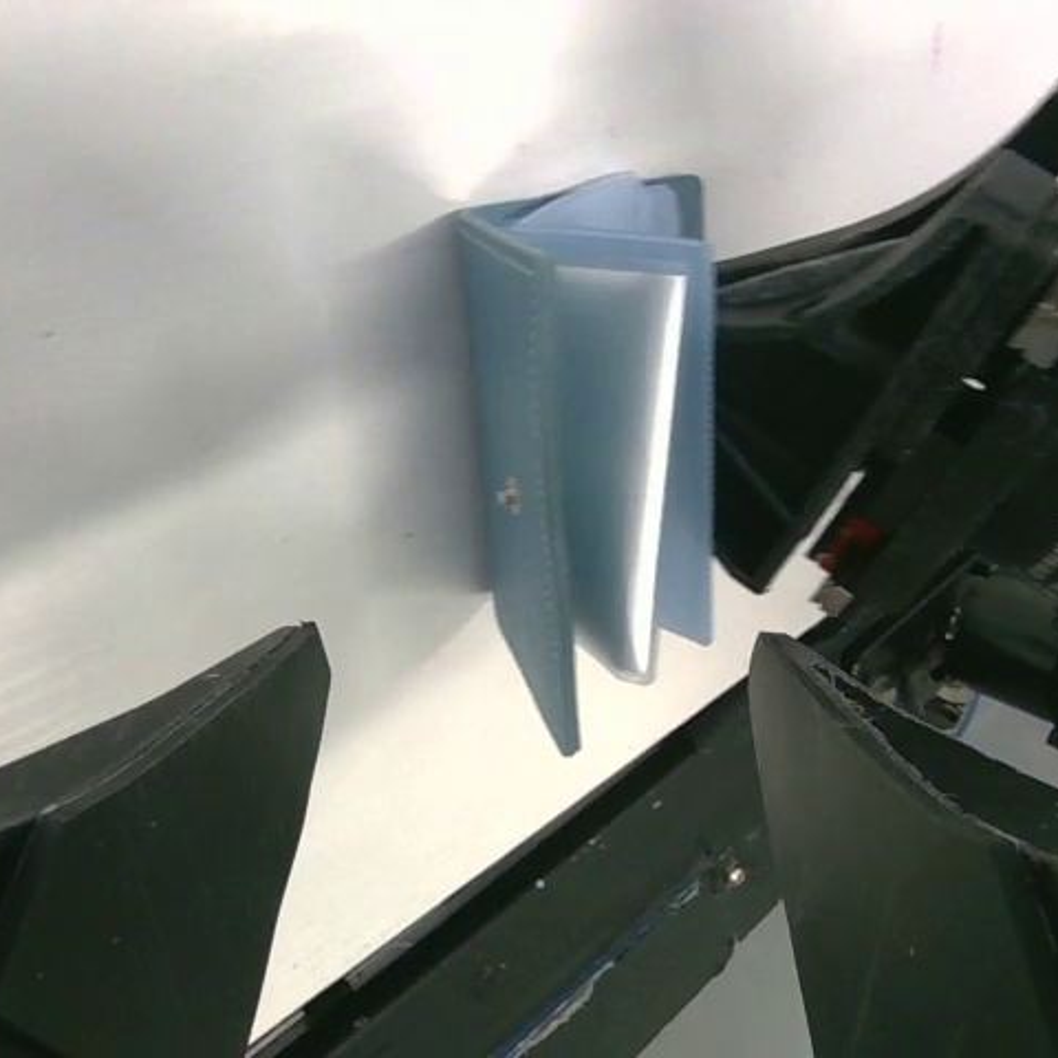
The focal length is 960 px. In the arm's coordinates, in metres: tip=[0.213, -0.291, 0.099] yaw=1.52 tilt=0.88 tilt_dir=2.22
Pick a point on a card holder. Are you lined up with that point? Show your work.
Card holder: pixel (587, 263)
Spot straight below the gripper: (271, 501)
Error right in the image ≈ 0.044 m
Error up in the image ≈ 0.052 m
Image right, in the arm's axes = (cos(yaw), sin(yaw)) = (cos(1.52), sin(1.52)) = (0.051, 0.999)
Image up, in the arm's axes = (-sin(yaw), cos(yaw)) = (-0.999, 0.051)
Move = error right * image right + error up * image up = 0.044 * (0.051, 0.999) + 0.052 * (-0.999, 0.051) = (-0.050, 0.047) m
Target = tip + move = (0.213, -0.291) + (-0.050, 0.047) = (0.163, -0.244) m
Length of the move = sqrt((-0.050)^2 + 0.047^2) = 0.069 m
Lined up (within 0.02 m)? 0.069 >= 0.02, so no
